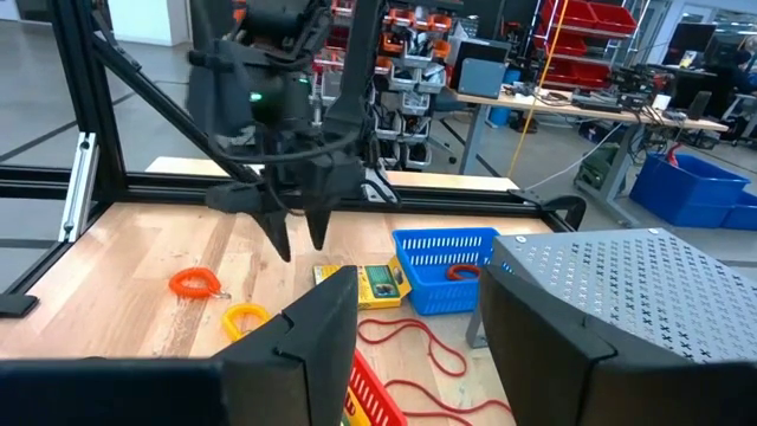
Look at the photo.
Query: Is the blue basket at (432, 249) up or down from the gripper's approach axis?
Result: down
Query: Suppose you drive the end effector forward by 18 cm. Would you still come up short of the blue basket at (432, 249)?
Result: yes
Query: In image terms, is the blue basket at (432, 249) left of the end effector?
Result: no
